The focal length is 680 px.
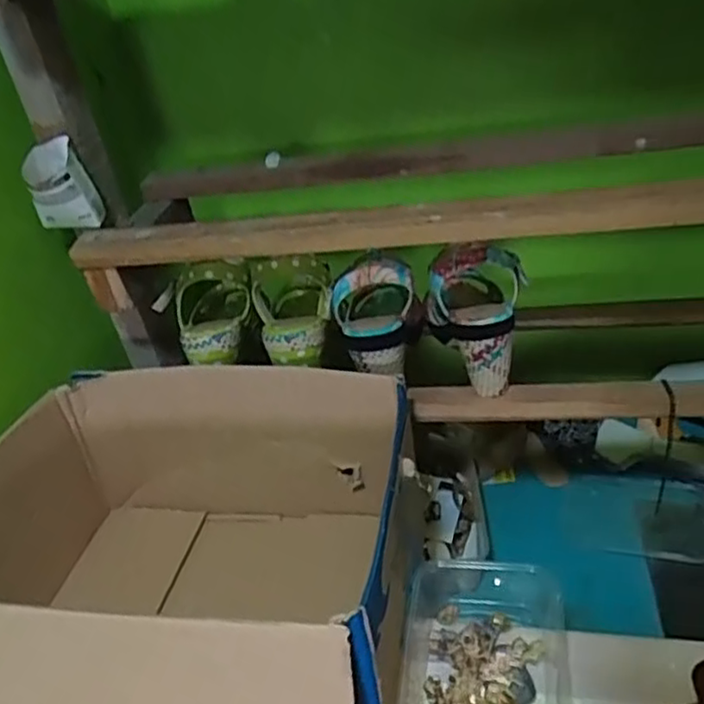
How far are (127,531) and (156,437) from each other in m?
0.12

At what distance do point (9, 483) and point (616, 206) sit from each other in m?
0.62

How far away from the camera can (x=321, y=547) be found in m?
0.85

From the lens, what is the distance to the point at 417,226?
0.57m

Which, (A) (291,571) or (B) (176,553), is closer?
(B) (176,553)

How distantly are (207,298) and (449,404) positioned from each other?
0.32 meters

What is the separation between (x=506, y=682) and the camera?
52.5 cm

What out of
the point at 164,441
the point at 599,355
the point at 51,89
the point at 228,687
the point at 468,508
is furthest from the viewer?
the point at 599,355

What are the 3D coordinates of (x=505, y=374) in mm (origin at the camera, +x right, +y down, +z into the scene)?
(143, 21, 640)

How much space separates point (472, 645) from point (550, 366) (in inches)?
20.38

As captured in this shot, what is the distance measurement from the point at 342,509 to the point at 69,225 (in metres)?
0.39

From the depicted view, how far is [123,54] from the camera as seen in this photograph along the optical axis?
2.784 ft

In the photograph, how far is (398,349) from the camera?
62.5 cm

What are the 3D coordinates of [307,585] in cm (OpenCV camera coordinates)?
(-5.6, 29.2, 85.7)

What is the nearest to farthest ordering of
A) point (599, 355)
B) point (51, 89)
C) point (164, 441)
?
point (51, 89)
point (164, 441)
point (599, 355)

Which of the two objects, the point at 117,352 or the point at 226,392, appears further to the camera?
the point at 117,352

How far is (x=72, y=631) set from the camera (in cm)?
43.0

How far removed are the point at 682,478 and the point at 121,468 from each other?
65.6 centimetres

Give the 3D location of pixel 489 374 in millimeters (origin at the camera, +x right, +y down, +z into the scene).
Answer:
(128, 21, 639)

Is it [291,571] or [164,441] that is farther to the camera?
[291,571]

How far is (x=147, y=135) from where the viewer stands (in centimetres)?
90.5

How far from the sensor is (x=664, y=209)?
20.13 inches

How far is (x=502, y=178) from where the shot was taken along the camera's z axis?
0.72m
